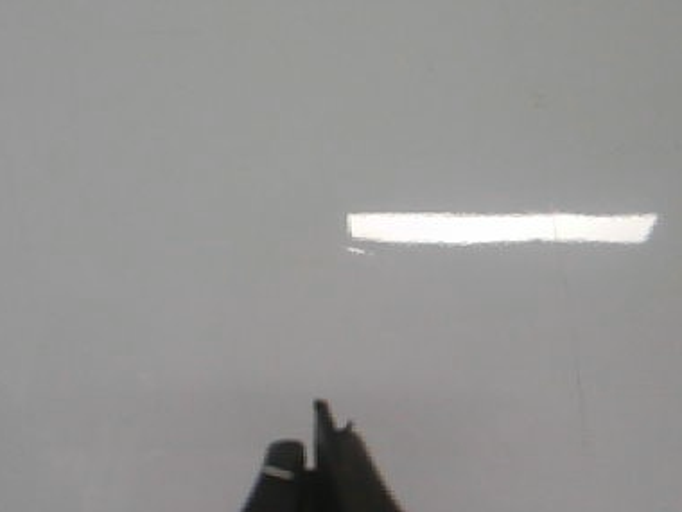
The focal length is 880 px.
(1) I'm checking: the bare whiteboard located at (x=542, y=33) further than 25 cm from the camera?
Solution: yes
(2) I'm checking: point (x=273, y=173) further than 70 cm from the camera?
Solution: no
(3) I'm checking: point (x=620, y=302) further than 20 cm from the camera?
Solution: yes
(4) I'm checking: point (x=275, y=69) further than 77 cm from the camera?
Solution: no
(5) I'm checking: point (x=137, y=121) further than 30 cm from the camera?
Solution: yes
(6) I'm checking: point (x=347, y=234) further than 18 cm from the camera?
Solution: yes
